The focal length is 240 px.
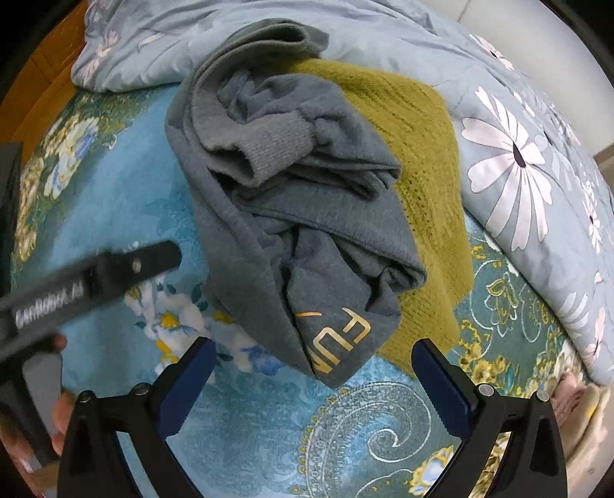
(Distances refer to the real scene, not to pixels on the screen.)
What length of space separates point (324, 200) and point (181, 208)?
0.602 ft

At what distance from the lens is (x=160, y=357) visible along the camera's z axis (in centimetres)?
20.7

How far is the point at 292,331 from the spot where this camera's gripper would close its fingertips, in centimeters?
2.8

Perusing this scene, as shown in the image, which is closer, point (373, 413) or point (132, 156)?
point (373, 413)

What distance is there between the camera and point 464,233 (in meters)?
0.20

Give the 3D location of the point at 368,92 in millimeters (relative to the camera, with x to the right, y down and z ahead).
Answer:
(61, -180, 187)

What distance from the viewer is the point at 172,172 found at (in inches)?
9.85

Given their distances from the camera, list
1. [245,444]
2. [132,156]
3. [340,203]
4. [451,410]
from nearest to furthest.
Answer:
[451,410]
[340,203]
[245,444]
[132,156]

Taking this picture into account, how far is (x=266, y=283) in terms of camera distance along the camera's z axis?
0.15m

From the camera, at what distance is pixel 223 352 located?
20.8cm

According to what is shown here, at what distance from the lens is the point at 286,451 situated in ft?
0.61

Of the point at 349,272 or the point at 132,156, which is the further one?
the point at 132,156

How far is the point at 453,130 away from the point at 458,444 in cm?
36.4

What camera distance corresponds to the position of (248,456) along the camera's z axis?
7.16 inches

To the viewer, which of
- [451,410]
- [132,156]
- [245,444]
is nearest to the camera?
[451,410]

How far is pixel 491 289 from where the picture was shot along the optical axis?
0.735 feet

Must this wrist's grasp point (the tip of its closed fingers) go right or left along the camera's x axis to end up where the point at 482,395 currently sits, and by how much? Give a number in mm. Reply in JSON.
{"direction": "right", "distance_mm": 58}

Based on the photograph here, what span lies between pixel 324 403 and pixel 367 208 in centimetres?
17.8

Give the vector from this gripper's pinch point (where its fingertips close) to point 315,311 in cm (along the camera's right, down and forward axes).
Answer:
(0.3, -0.7, 2.5)

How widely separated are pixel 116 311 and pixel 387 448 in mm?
353

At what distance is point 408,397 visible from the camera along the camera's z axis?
0.20m

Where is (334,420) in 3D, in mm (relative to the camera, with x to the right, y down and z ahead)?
(24, 149, 194)

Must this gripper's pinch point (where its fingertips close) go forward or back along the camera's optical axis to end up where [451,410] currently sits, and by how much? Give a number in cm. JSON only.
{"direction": "back", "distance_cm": 6.6}

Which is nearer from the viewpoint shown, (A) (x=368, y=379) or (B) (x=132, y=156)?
(A) (x=368, y=379)

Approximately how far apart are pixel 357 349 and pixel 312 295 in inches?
1.96

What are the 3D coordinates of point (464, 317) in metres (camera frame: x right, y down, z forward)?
(0.172, 0.056, 0.217)

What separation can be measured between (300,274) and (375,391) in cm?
14.3
